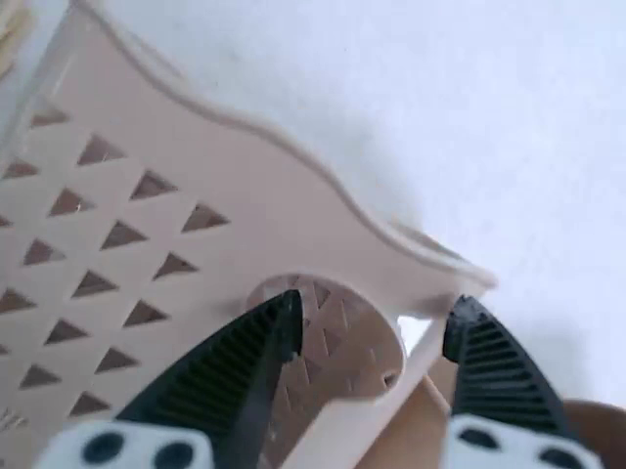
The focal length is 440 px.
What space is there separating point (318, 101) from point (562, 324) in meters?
0.16

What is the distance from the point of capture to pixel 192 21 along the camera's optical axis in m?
0.17

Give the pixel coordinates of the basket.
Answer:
(147, 196)

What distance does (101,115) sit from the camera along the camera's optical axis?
0.12 meters

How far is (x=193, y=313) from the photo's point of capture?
14.1 centimetres

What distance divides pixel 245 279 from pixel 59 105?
0.07m

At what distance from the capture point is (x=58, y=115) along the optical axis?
4.78 inches

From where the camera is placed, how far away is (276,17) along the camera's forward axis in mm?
175

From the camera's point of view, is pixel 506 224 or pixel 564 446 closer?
pixel 564 446

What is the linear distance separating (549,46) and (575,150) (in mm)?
46

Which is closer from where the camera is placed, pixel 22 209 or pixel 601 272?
pixel 22 209

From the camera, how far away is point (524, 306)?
0.21 m

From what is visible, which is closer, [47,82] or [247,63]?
[47,82]

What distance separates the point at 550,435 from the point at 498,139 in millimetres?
144

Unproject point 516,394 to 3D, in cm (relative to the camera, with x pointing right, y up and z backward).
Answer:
(3.8, -3.1, -8.6)

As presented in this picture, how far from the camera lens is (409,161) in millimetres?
192

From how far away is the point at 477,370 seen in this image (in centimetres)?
9.5

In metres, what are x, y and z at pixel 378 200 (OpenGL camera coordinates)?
(0.025, 0.015, -0.194)
